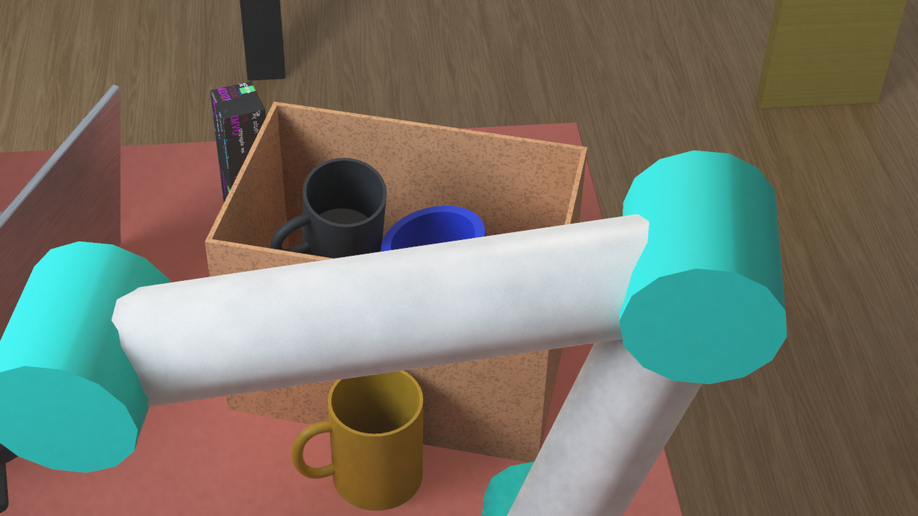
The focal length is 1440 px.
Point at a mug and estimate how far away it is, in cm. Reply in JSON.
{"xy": [371, 457], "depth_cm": 124.6}
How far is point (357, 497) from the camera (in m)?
1.29
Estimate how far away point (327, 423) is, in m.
1.25
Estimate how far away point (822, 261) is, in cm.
260.4
